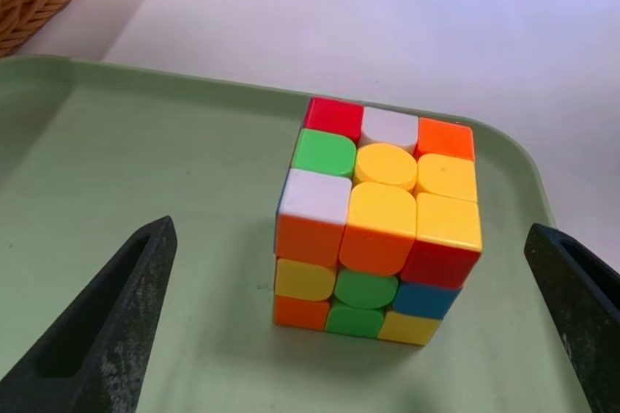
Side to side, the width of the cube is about 5 cm.
